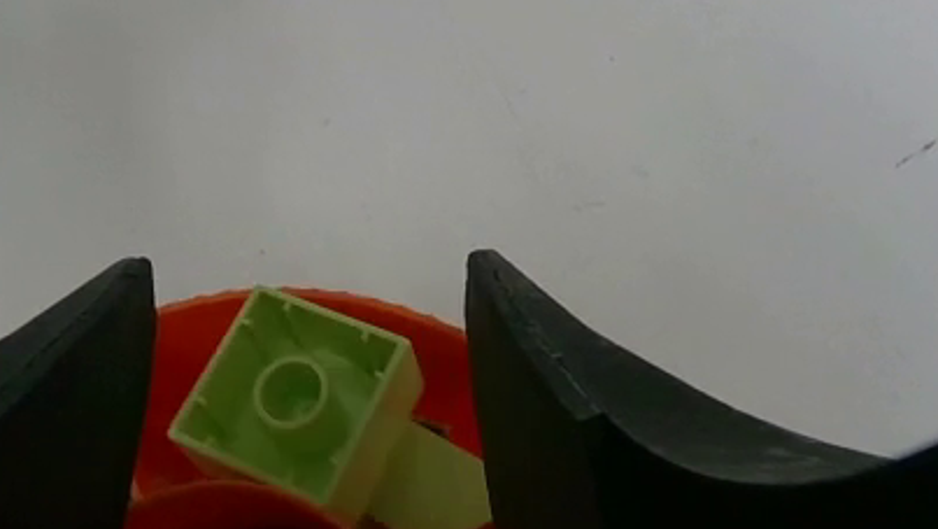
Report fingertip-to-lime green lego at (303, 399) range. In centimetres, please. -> 2.6 centimeters
